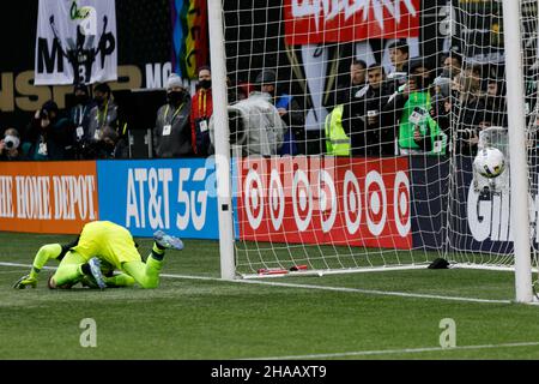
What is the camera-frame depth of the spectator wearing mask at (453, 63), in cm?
1776.6
